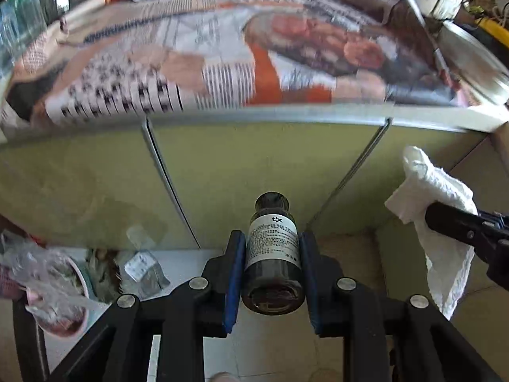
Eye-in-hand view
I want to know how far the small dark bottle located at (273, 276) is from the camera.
In this image, the depth of the small dark bottle located at (273, 276) is roughly 8.7 cm.
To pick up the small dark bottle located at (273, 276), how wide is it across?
The width of the small dark bottle located at (273, 276) is 2.3 cm.
